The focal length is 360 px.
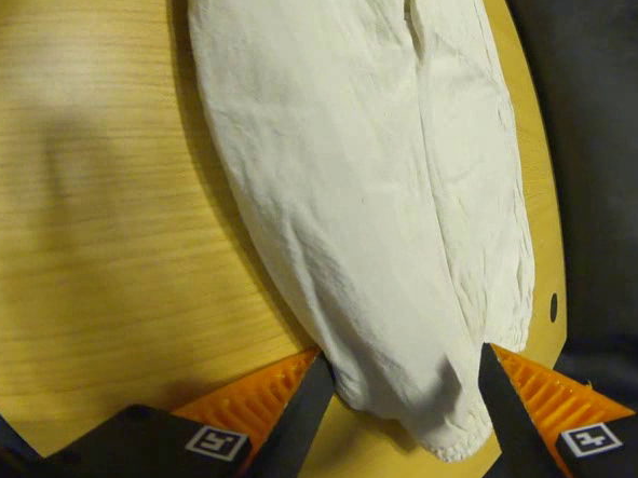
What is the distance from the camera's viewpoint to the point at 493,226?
26.0cm

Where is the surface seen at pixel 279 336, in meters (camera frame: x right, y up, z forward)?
(-0.018, -0.045, 0.136)

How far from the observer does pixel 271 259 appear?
0.125 metres

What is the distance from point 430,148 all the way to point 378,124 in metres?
0.051

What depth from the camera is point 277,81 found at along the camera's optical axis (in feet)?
0.366

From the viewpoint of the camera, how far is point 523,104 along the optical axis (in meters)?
0.448

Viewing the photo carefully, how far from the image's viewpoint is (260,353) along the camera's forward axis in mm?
130

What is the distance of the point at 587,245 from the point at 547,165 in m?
0.209

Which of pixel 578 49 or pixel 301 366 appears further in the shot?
pixel 578 49

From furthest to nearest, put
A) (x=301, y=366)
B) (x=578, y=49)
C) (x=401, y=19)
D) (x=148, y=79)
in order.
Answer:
(x=578, y=49) > (x=401, y=19) > (x=301, y=366) > (x=148, y=79)

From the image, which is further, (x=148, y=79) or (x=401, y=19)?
(x=401, y=19)

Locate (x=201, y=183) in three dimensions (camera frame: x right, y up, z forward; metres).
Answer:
(-0.042, 0.021, 0.116)

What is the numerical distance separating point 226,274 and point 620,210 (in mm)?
685

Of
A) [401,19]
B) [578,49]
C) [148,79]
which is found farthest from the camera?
[578,49]

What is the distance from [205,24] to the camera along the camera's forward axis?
95 mm

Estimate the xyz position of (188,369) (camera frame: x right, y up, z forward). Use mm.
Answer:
(-49, -53, 110)

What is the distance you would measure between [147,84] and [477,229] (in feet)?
0.765

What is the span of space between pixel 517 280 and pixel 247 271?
0.279m

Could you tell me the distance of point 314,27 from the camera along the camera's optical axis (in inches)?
5.03

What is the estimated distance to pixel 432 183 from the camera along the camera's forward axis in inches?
7.43

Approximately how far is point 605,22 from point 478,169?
1.989 feet

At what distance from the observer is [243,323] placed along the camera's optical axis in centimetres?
12.7

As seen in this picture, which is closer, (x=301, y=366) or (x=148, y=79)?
(x=148, y=79)
